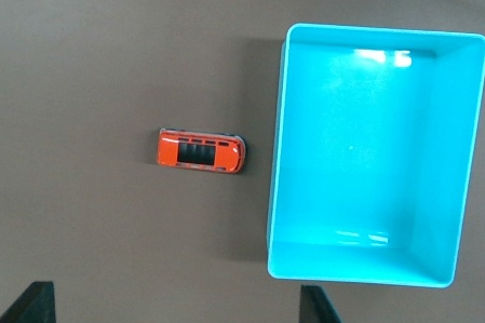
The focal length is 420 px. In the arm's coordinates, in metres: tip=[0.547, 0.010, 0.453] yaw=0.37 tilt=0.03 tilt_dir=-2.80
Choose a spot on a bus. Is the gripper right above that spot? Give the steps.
Bus: pixel (201, 151)
Where the gripper would land: (207, 151)
Offset right in the picture: about -0.008 m
Offset up in the picture: about -0.001 m
Picture right, in the arm's axes = (cos(yaw), sin(yaw)) = (cos(0.37), sin(0.37)) = (0.932, 0.362)
Picture up, in the arm's axes = (-sin(yaw), cos(yaw)) = (-0.362, 0.932)
Move = offset right * picture right + offset up * picture up = -0.008 * (0.932, 0.362) + (-0.001) * (-0.362, 0.932) = (-0.007, -0.004) m
New position = tip + move = (0.547, 0.010) + (-0.007, -0.004) = (0.540, 0.006) m
Length of the move = sqrt((-0.007)^2 + (-0.004)^2) = 0.008 m
Lined up (within 0.02 m)? 0.008 < 0.02, so yes
